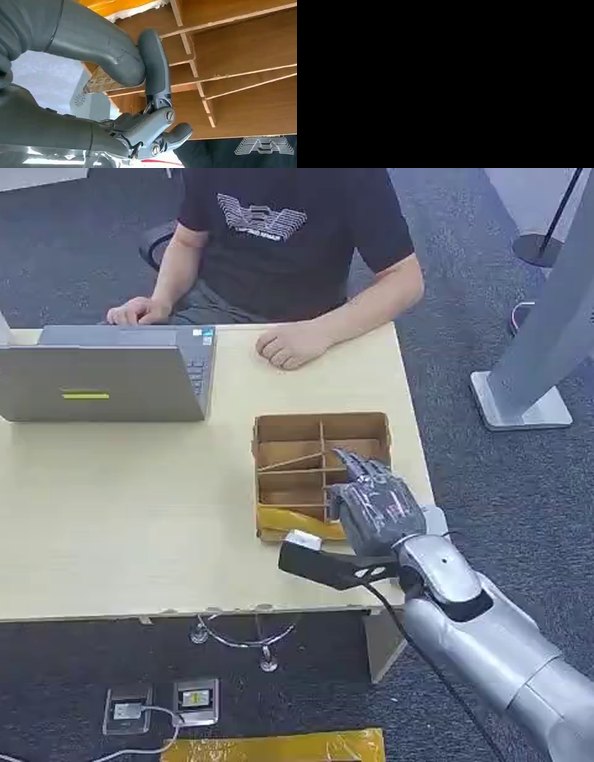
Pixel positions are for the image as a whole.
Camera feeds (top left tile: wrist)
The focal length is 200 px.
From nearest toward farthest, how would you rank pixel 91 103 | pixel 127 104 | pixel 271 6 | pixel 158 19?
pixel 271 6 → pixel 158 19 → pixel 127 104 → pixel 91 103

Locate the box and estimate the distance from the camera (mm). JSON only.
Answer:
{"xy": [253, 48], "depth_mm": 164}

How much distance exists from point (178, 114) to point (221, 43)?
0.11m

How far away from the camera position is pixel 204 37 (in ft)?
0.62

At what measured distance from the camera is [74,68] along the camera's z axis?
2.06m

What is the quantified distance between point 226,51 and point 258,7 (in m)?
0.05

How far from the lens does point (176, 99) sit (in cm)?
26.0

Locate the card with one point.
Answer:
(97, 81)

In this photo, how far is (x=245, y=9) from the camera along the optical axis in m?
0.13

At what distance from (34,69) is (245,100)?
228.9 cm

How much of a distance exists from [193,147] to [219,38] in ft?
1.85

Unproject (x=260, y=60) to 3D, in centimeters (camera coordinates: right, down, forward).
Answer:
(9.0, -1.9, 15.8)

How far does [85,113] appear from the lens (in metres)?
1.25

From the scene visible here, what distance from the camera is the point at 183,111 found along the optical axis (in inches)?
9.81

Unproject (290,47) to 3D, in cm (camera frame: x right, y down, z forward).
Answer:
(11.1, -2.9, 15.2)

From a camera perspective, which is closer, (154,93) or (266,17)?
(154,93)

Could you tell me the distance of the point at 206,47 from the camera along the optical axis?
0.18 metres

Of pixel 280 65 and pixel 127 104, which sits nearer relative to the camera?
pixel 280 65

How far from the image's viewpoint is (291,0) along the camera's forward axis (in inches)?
4.70
